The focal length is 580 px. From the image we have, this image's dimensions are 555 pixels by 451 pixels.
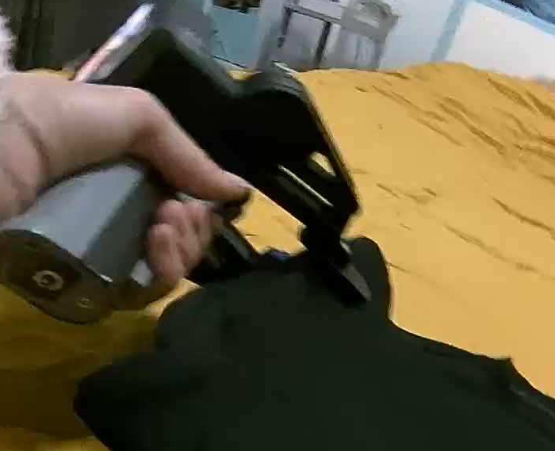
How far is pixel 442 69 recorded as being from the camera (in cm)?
167.8

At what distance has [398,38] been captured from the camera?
7.015 feet

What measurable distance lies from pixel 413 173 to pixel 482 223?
15.4 centimetres

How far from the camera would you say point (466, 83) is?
5.285 feet

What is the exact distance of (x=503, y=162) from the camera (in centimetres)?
135.5

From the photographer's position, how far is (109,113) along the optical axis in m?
0.191

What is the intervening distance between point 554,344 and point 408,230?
0.657ft

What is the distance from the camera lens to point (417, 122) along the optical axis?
4.339 feet

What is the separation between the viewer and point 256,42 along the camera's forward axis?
195.5 centimetres

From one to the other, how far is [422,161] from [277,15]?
1101 millimetres

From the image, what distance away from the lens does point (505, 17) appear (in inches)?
74.77

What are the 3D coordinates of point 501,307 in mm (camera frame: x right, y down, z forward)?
(223, 74, 554)

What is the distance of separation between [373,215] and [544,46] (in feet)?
5.229

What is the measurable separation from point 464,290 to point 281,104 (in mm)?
357

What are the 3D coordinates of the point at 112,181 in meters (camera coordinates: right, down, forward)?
(-0.055, -0.016, 0.194)

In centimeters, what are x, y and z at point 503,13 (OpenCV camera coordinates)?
(81.9, -75.6, 190.4)

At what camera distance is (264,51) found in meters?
1.972
